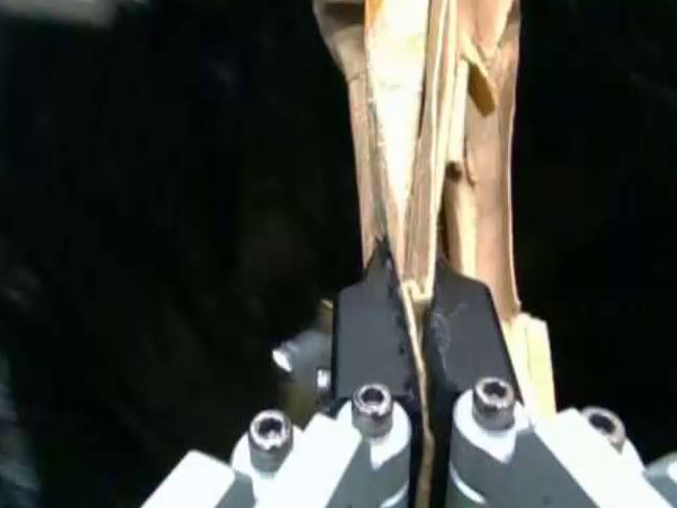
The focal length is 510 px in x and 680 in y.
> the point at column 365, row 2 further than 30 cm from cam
no
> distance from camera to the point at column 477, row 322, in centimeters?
roughly 10.6 cm
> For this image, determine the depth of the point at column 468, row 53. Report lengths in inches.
roughly 5.4 in
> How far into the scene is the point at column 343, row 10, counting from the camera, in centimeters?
roughly 16.0 cm
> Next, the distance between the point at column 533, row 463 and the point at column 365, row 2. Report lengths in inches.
roughly 4.6 in
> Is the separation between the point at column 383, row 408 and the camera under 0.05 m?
no
